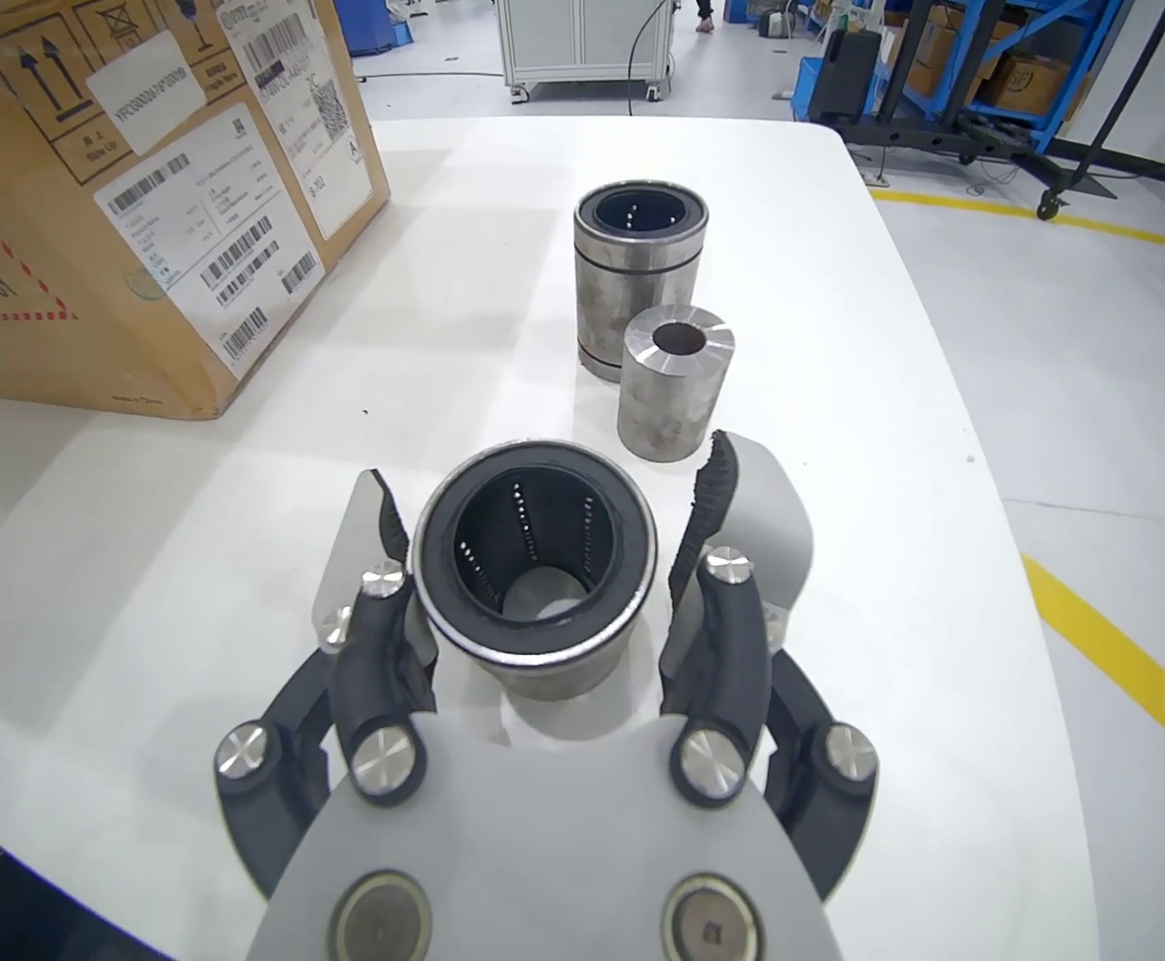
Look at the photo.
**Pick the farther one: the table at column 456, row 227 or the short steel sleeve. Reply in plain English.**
Out of the table and the short steel sleeve, the one further from the camera is the table.

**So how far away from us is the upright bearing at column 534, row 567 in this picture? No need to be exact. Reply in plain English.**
Relative to the camera, the upright bearing at column 534, row 567 sits at a depth of 6 in.

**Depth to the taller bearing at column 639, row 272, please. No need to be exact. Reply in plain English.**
From the viewpoint of this photo, the taller bearing at column 639, row 272 is 6 in away.

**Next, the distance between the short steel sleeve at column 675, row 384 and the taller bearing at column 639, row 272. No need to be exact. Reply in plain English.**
Straight-line distance, the short steel sleeve to the taller bearing at column 639, row 272: 2 in.

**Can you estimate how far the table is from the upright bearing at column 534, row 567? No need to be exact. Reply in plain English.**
Straight-line distance, the upright bearing at column 534, row 567 to the table: 11 in.

